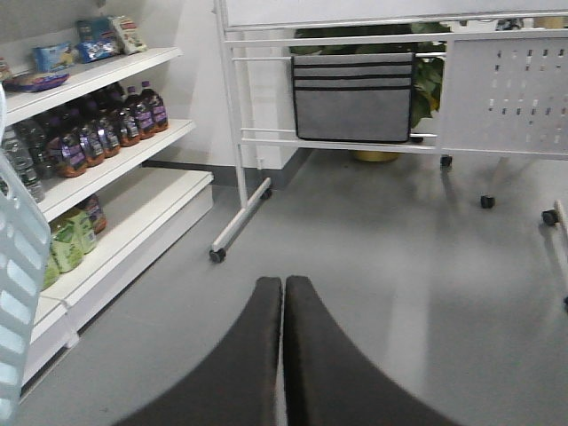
Of the surface at (433, 379) and the surface at (216, 45), the shallower in depth is the surface at (433, 379).
From where the picture was taken, the surface at (102, 50) is about 170 cm away.
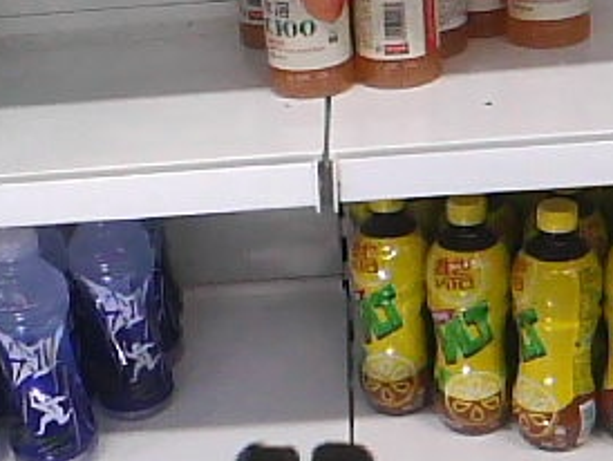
From where the picture was taken, the surface at (32, 99) is about 86 cm away.
